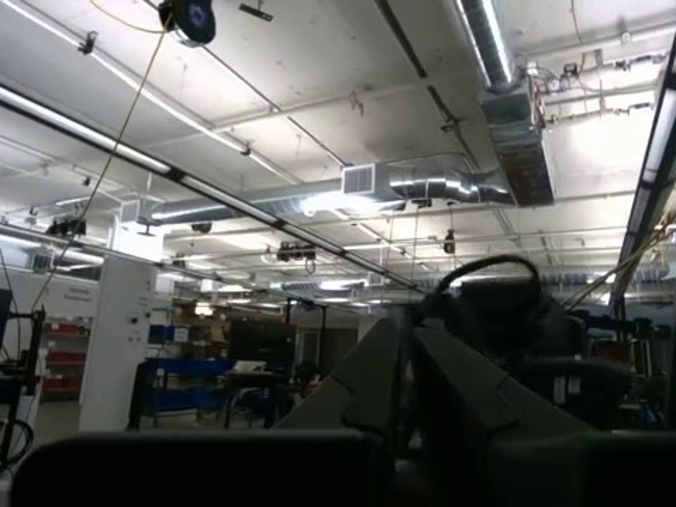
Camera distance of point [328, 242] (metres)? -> 4.92m
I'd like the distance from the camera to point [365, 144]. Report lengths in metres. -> 3.45m
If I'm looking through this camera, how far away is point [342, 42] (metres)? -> 2.54m
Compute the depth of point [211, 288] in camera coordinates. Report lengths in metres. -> 5.04m
